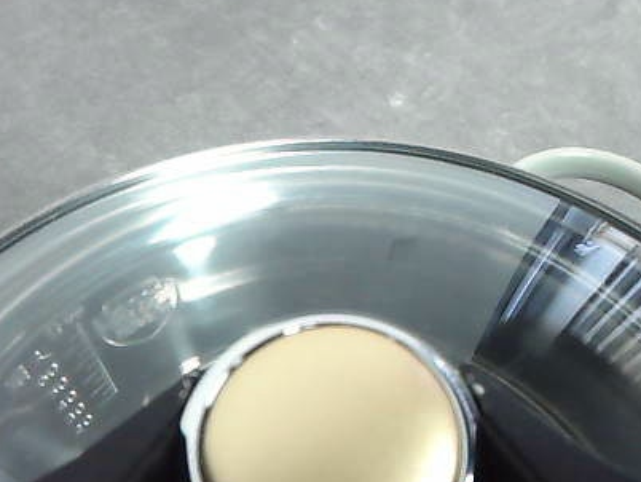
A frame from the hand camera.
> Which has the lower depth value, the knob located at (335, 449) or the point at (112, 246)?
The knob located at (335, 449)
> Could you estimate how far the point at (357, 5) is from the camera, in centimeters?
Approximately 47.6 centimeters
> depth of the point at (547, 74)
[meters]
Approximately 0.436 meters
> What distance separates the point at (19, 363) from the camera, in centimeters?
Approximately 18.8 centimeters
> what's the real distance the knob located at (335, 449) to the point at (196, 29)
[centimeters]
Approximately 39.9 centimeters
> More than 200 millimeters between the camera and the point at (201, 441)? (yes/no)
No
